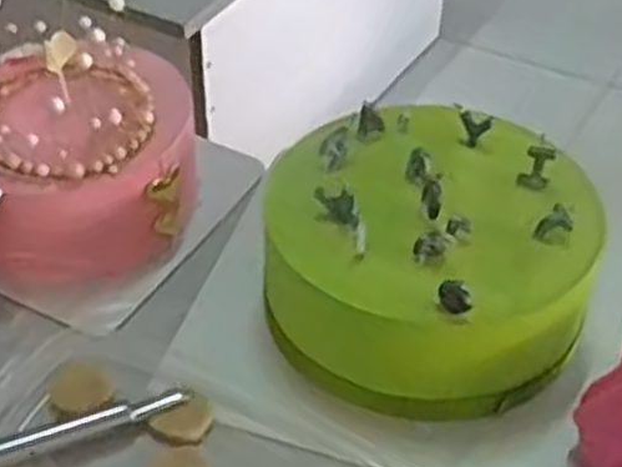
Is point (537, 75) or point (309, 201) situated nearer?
point (309, 201)

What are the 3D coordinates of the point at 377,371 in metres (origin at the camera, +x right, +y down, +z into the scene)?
(0.037, 0.076, 0.554)

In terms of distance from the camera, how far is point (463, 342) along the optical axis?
0.540 meters

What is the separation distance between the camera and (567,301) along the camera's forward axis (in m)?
0.559

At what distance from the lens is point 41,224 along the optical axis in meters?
0.620

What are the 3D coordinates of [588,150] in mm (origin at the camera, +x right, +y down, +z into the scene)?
(439, -130, 1627)

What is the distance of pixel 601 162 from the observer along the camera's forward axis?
1.617 meters

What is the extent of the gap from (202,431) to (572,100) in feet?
4.215

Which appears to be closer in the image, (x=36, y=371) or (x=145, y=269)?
(x=36, y=371)

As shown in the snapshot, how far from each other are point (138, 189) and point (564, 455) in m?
0.309

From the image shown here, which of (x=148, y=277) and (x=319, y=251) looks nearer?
(x=319, y=251)

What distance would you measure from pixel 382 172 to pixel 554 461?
19.5 centimetres

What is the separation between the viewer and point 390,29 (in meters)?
1.639

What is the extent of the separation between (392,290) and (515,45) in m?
1.361

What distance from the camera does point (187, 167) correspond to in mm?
685

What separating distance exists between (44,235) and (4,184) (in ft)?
0.132

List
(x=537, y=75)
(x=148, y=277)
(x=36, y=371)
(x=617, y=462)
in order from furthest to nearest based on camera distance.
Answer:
1. (x=537, y=75)
2. (x=148, y=277)
3. (x=36, y=371)
4. (x=617, y=462)

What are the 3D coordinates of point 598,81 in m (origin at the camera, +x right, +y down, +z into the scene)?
(0.489, -0.257, 1.760)

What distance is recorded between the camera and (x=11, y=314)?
64.5 cm

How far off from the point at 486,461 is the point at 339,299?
0.417 ft

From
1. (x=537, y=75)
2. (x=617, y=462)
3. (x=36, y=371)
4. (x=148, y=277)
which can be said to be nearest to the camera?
(x=617, y=462)

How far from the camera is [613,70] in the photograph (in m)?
1.786
